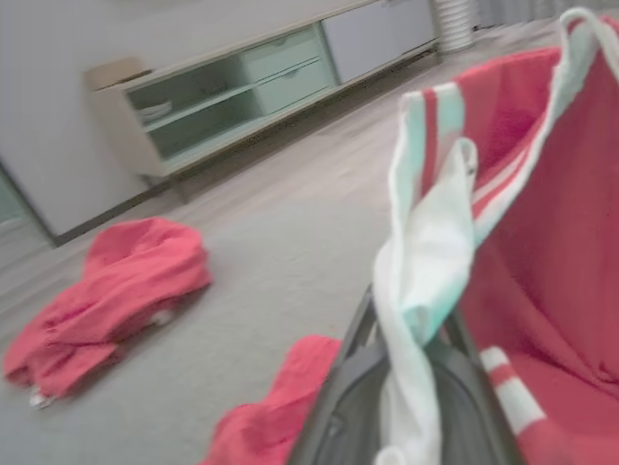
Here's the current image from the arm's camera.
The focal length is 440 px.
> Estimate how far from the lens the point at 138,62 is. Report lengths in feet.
6.7
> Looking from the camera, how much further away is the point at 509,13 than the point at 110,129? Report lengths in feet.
4.3
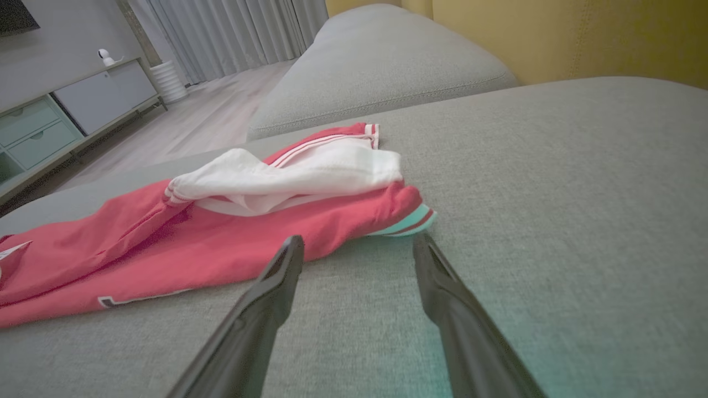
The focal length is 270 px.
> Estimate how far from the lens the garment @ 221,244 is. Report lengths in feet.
0.6
